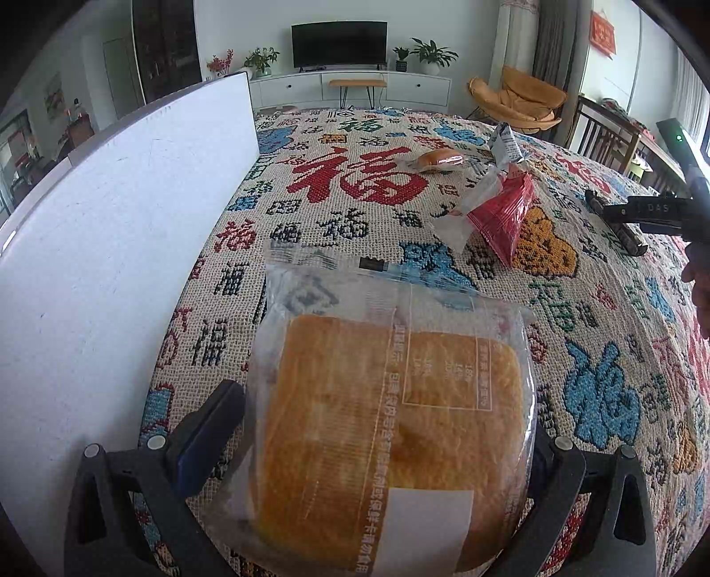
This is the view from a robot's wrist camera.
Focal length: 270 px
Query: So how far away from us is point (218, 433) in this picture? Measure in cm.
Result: About 7.9 cm.
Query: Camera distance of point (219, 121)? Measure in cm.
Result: About 15.8 cm.
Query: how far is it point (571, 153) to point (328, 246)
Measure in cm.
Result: About 58.0 cm.
